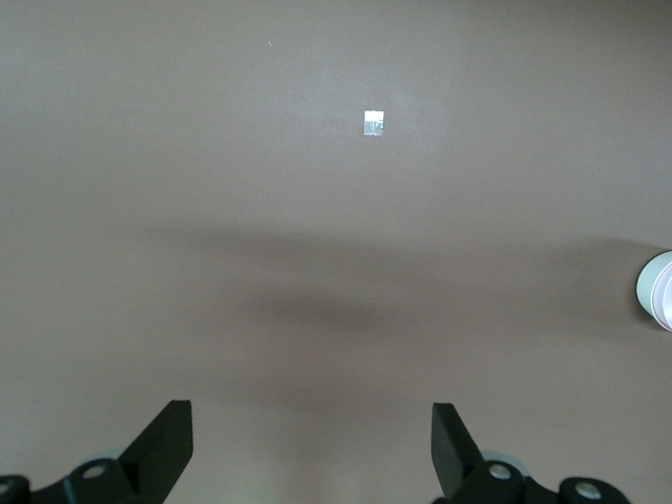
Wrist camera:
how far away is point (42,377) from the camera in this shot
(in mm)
604 mm

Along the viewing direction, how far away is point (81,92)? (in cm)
51.0 cm

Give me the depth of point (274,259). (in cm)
56.3 cm

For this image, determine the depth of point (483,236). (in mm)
557 mm

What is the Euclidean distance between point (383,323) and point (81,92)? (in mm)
501 mm

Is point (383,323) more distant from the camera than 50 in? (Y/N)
N

